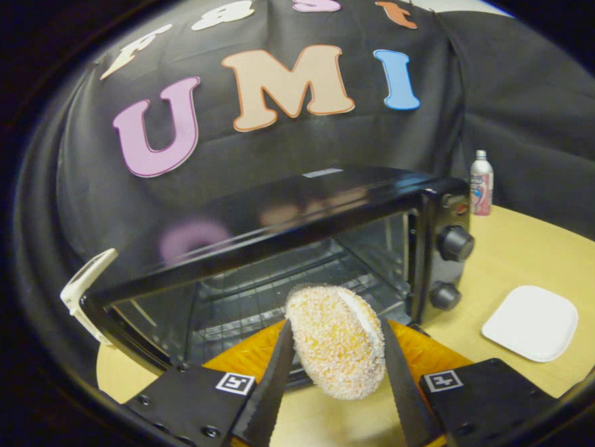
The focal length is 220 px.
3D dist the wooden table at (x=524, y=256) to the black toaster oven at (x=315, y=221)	17.2 inches
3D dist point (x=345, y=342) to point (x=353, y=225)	3.1 inches
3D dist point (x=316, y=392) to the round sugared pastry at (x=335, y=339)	5.8 inches
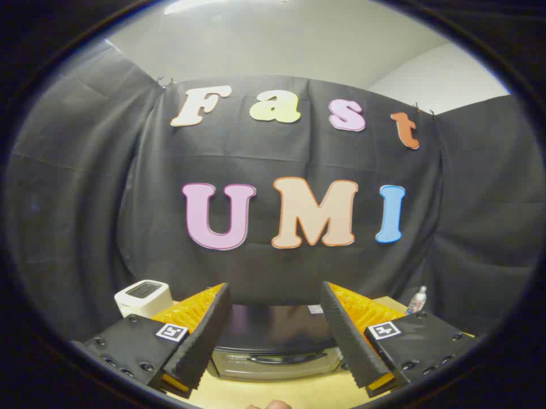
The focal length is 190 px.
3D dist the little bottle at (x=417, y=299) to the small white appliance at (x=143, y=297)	38.3 inches
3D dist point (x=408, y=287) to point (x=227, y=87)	64.1 inches
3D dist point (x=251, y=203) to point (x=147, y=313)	23.1 inches
